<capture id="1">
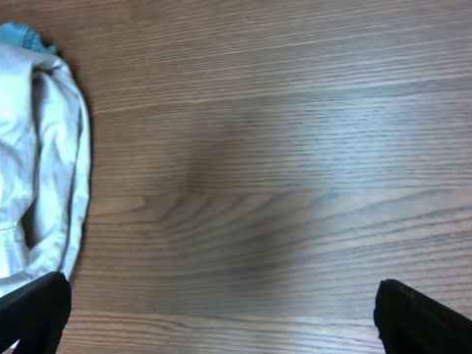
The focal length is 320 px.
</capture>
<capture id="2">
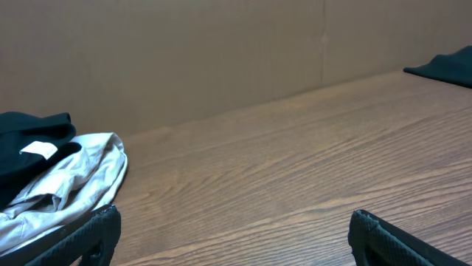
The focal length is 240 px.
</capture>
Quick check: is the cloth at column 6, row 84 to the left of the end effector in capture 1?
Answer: Yes.
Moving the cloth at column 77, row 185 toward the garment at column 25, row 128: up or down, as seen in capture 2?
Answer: Up.
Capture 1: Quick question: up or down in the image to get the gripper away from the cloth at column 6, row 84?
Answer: Down.
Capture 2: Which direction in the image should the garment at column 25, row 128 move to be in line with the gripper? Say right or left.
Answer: Right.
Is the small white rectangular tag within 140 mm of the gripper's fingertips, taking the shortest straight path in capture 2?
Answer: No.
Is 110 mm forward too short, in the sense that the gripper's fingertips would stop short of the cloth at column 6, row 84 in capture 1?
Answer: Yes.
